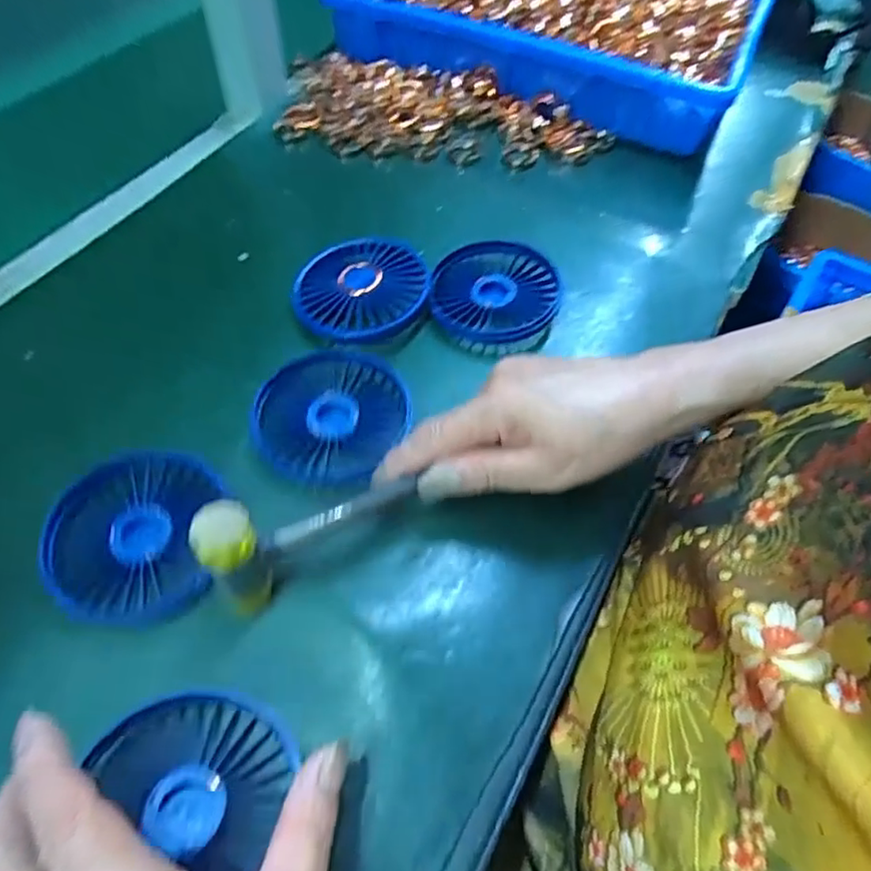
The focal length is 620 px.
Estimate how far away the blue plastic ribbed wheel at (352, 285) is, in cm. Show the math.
Edges: (292, 290), (429, 290)
Physical size ≈ 8.9 cm
Size in pixels = 429 - 292 = 137 px
Distance = focal length × physical size / size in pixels = 620 × 8.9 / 137 = 40.3 cm
